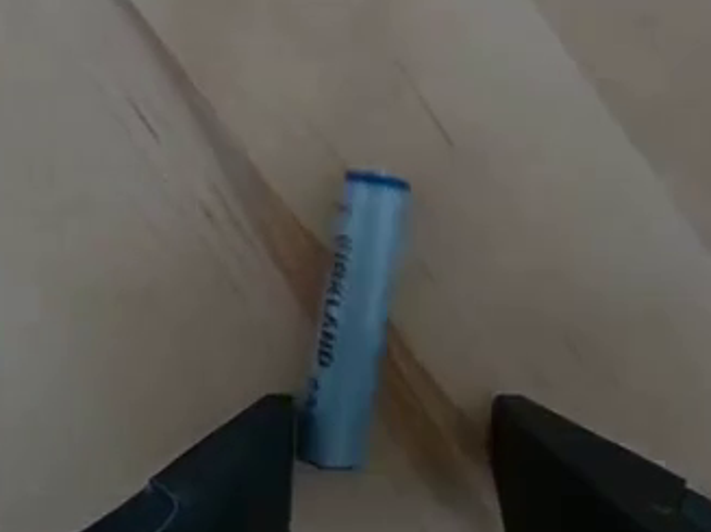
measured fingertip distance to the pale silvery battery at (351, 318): 2.0 centimeters
